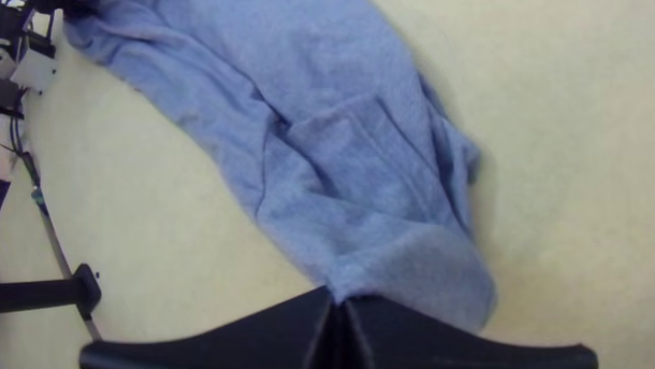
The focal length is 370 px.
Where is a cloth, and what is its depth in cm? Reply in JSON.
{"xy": [242, 32], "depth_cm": 27.8}
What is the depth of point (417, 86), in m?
0.242
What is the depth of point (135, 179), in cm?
31.6
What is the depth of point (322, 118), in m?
0.247
